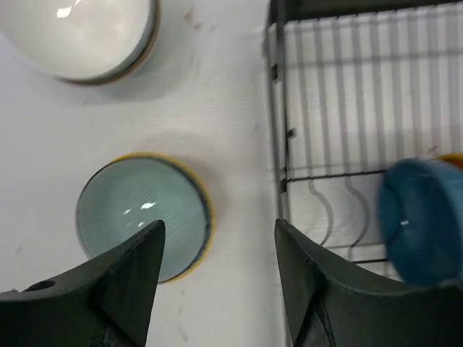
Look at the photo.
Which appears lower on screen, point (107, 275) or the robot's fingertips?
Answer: Point (107, 275) is lower in the image.
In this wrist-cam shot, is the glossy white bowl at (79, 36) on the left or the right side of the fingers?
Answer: The glossy white bowl at (79, 36) lies to the gripper's left.
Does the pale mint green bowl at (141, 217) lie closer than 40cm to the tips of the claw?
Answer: Yes.
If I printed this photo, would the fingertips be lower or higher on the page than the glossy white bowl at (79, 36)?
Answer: In the photo, the fingertips appear lower than the glossy white bowl at (79, 36).
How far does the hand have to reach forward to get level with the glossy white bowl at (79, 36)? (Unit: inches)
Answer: In the pointing direction, the distance still to close between the jaws and the glossy white bowl at (79, 36) is 8.6in.
